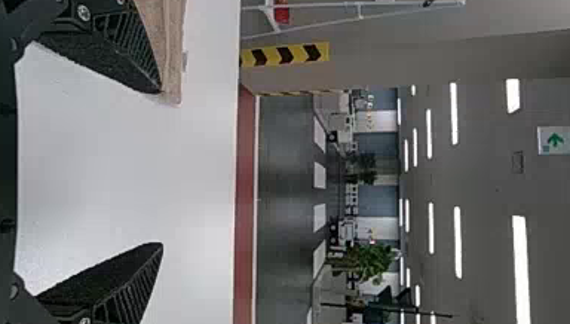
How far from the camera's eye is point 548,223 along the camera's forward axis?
2.950 metres

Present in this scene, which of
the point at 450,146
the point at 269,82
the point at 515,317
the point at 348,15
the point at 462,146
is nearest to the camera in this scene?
the point at 348,15

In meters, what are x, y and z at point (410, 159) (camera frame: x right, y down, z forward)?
(3.561, -0.060, 9.117)

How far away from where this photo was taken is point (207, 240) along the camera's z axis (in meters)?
0.463

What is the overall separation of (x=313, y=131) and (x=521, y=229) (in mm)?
4055

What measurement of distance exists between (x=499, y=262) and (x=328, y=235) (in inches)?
202.03

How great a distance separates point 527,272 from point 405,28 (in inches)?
116.38

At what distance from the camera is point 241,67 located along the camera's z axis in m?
2.360

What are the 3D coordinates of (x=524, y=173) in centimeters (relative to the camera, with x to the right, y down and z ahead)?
(255.8, 12.0, 339.3)

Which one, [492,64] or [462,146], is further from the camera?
[462,146]

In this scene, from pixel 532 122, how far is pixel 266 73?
9.071 ft

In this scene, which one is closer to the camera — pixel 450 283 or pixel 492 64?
pixel 492 64

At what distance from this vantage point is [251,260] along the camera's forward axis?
9.932 feet

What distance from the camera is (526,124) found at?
3370 mm

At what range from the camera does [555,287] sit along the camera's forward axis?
9.299 feet

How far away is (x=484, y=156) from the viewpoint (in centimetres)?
456.1

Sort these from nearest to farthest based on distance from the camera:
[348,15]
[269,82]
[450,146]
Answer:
[348,15] < [269,82] < [450,146]

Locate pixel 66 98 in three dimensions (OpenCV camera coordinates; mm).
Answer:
(-170, -49, 250)

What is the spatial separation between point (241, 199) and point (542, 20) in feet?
7.803

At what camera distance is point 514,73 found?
242.2cm

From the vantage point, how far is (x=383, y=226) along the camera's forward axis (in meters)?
9.813

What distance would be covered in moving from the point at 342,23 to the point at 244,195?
1591 mm

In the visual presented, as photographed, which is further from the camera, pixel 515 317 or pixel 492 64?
pixel 515 317
